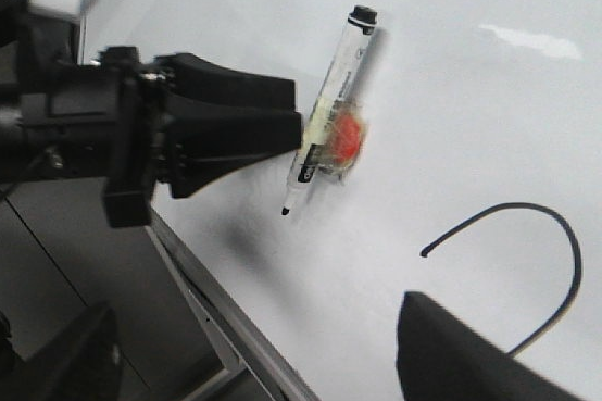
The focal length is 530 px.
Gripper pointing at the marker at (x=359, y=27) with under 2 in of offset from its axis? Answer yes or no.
No.
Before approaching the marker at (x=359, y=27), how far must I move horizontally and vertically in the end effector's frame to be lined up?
Right by 2.1 in, then up by 2.1 in.
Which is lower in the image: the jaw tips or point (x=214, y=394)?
Point (x=214, y=394).
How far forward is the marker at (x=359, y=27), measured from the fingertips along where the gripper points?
7.5 in.
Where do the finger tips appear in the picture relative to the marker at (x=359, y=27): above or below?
Below.
